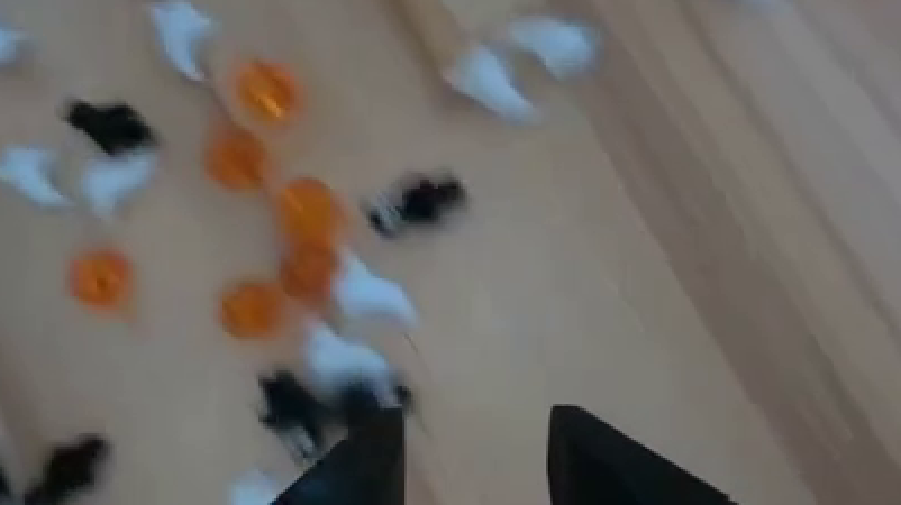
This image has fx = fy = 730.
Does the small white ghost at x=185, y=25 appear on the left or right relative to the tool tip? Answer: left
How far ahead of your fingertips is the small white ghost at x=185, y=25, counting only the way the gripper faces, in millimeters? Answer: about 212 mm
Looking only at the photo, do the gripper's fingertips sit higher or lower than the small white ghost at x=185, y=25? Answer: lower
